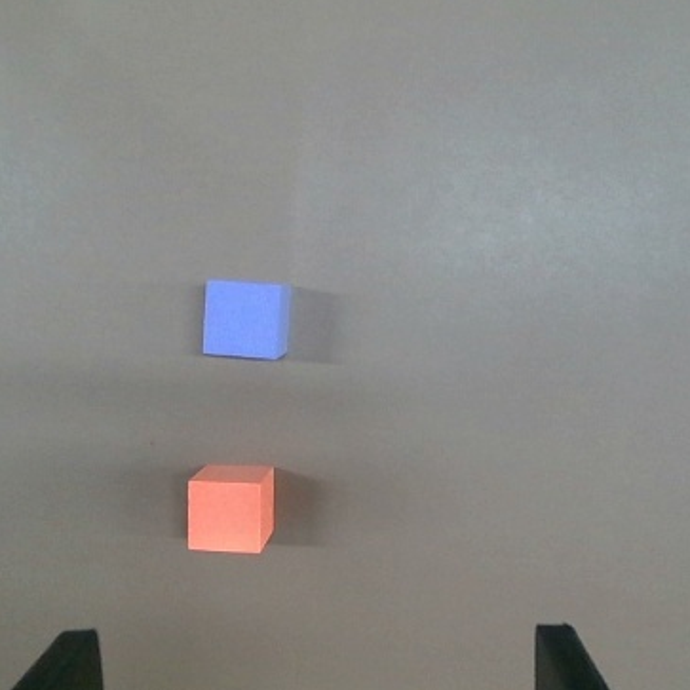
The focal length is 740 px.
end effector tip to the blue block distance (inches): 17.7
